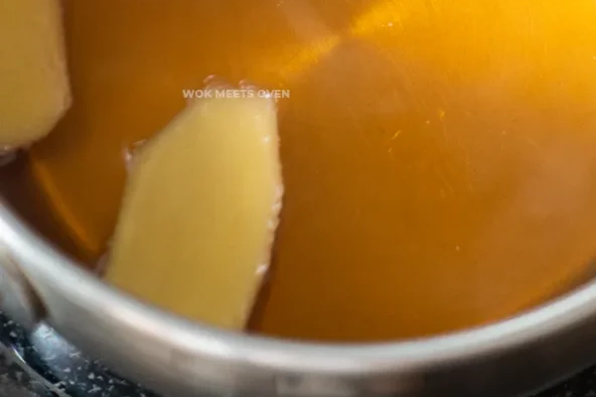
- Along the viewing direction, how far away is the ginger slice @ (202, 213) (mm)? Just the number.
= 336
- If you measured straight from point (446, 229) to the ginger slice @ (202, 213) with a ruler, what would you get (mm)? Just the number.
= 52
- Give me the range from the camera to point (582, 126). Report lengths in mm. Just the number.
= 362
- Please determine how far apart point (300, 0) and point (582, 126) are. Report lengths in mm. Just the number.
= 70
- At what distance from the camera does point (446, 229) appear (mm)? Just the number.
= 345
